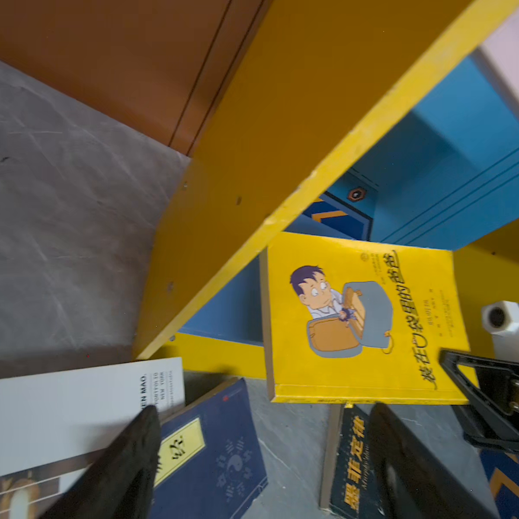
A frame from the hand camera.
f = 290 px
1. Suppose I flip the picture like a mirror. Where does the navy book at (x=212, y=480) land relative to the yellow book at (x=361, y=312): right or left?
right
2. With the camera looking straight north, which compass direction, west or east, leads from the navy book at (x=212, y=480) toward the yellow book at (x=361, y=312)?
east
